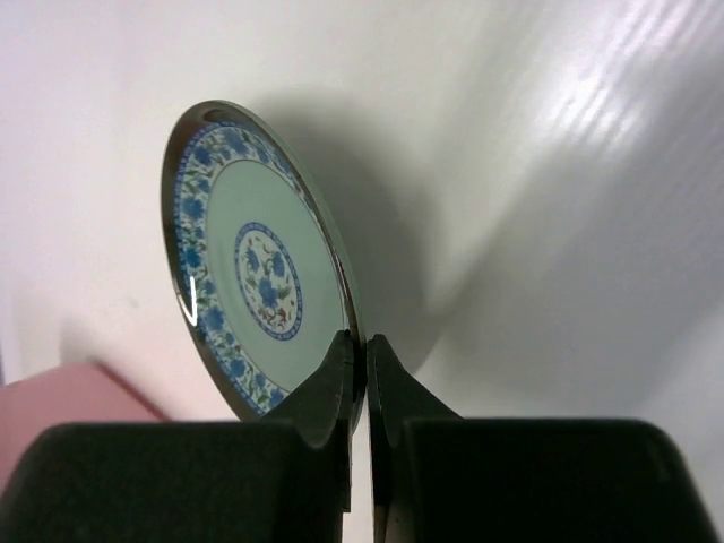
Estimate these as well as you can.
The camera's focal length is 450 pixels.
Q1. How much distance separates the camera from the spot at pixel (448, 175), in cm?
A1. 15.7 centimeters

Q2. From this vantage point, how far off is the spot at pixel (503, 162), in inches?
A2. 5.7 inches

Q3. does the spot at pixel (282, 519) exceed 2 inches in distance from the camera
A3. no

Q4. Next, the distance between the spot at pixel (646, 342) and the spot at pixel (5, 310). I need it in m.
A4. 0.550 meters

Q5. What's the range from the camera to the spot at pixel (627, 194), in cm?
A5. 13.0 centimeters

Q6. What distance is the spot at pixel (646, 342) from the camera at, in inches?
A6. 5.6 inches

